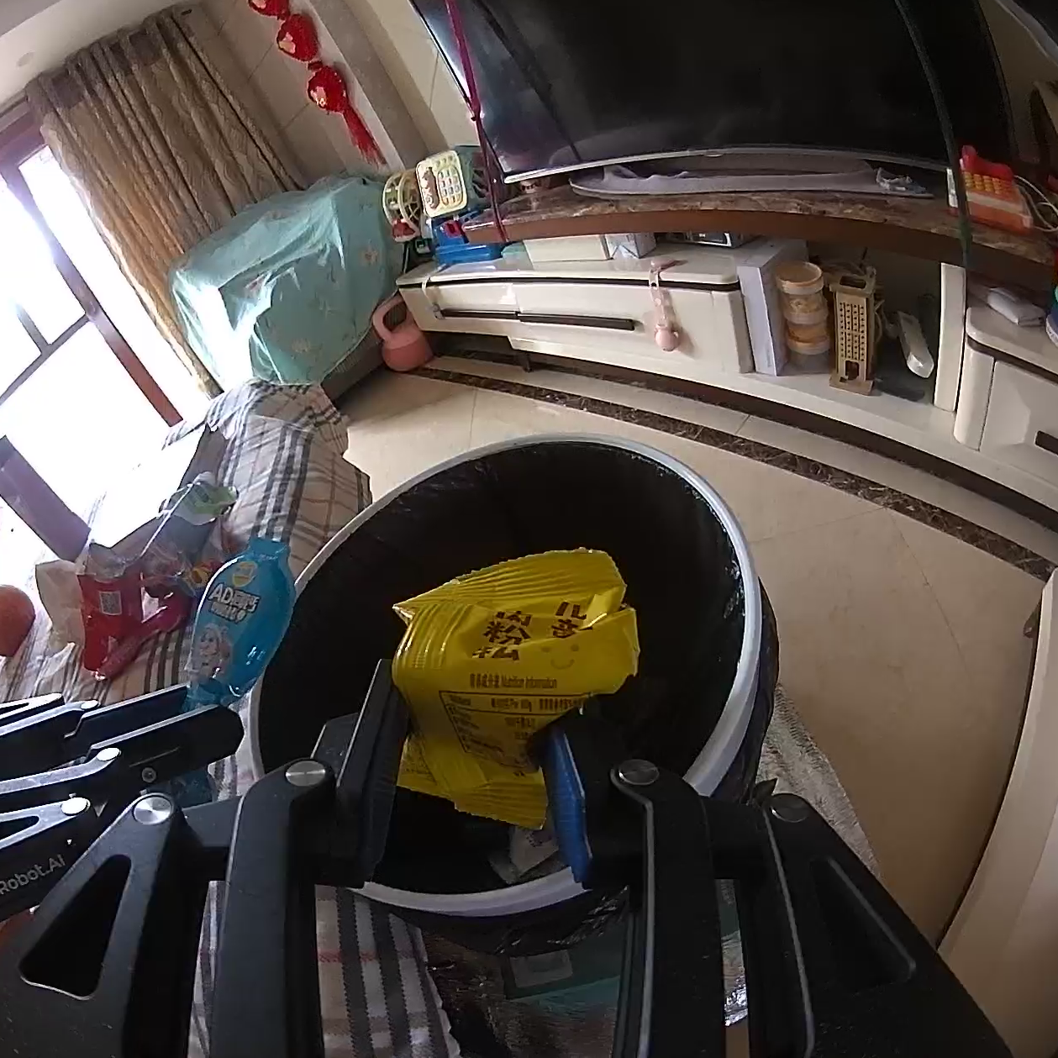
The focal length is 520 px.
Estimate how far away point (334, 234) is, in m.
1.420
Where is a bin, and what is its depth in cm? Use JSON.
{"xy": [755, 629], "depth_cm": 12.7}
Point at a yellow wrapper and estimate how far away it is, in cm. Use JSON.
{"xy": [511, 654], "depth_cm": 9.6}
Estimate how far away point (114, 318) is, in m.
1.834
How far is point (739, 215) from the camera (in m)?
0.607
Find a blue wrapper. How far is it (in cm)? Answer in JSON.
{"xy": [238, 629], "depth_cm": 15.5}
